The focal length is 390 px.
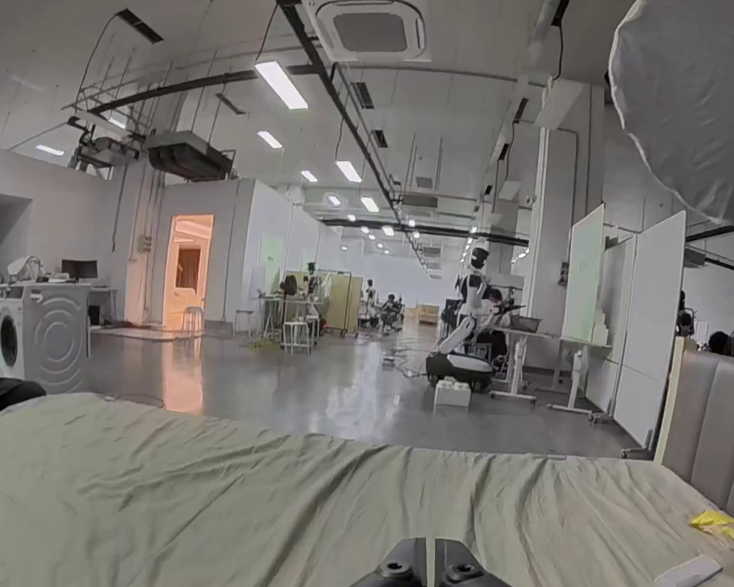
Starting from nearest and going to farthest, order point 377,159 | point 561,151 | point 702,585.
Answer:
point 702,585 → point 561,151 → point 377,159

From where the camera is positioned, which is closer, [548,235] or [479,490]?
[479,490]

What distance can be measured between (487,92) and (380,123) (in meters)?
2.23

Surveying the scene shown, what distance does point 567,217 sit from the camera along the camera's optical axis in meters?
5.46

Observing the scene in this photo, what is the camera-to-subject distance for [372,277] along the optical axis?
7564 mm

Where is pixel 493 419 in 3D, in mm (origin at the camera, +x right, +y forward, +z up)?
(1053, 3009, -1039)

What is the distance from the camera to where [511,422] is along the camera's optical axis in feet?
9.63

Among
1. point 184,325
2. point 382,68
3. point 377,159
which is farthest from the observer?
point 377,159

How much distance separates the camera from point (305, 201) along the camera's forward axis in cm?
827.8

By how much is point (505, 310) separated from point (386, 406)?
1718 millimetres

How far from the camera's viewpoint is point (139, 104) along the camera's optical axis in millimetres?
6394

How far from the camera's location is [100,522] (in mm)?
460

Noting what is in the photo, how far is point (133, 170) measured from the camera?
680.1cm

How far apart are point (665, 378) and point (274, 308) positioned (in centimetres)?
616.7

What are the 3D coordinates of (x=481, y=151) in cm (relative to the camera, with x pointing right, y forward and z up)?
(214.4, 727.7, 289.7)

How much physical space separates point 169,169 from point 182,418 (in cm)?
707.8

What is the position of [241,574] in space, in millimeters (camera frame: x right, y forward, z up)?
(-182, 403, -351)

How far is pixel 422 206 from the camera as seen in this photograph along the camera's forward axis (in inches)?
306.99

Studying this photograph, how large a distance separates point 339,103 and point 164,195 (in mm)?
4373

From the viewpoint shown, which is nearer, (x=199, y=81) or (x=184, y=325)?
(x=199, y=81)

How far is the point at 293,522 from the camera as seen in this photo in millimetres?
552

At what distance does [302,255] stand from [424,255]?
2420 mm

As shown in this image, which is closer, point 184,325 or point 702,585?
point 702,585
